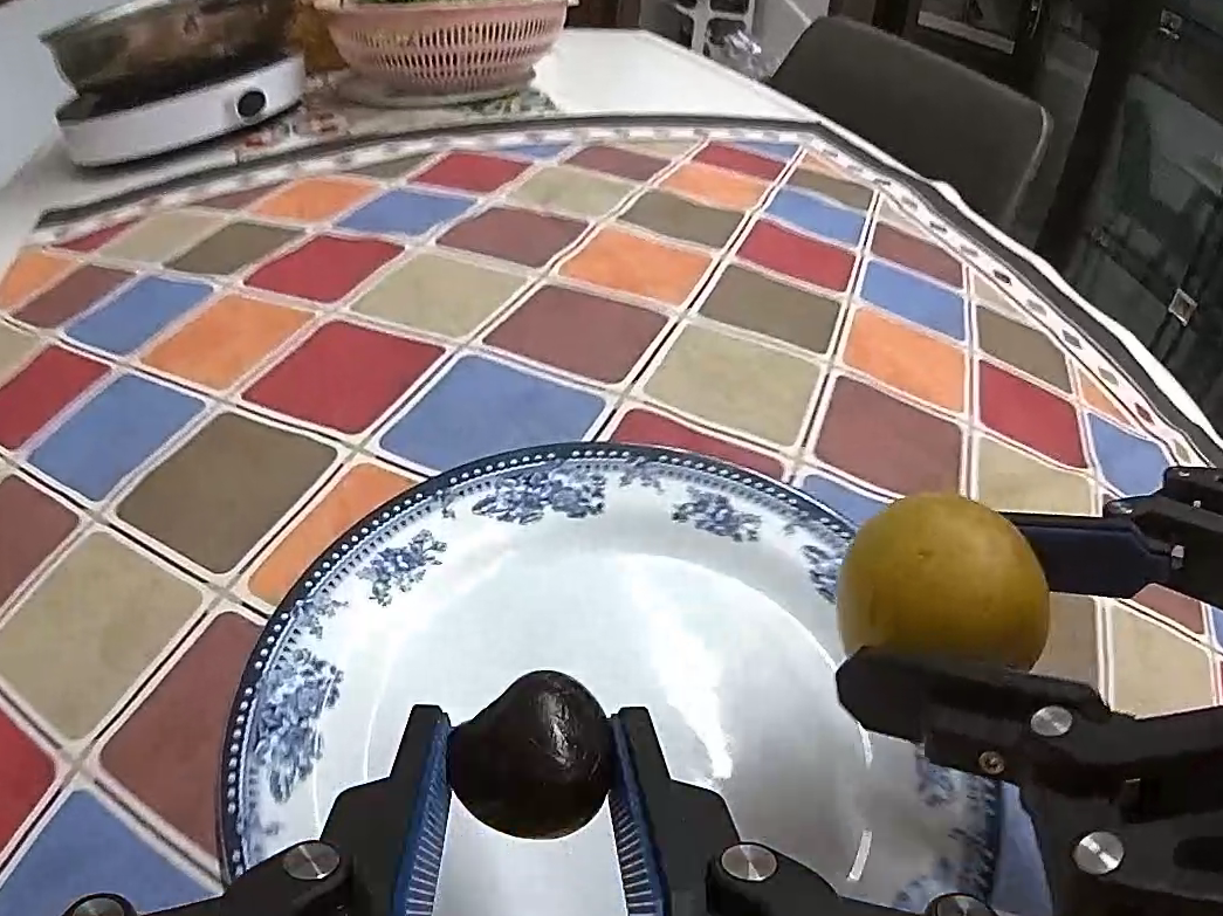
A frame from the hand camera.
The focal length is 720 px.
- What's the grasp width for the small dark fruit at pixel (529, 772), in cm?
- 2.7 centimetres
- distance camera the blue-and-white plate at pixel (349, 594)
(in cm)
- 21.1 centimetres
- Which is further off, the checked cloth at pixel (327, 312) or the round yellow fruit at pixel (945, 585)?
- the checked cloth
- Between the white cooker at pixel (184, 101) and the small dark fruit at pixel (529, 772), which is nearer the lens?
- the small dark fruit
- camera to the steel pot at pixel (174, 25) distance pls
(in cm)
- 41.4 centimetres
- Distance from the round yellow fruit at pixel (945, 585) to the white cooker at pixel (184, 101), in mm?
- 617 millimetres
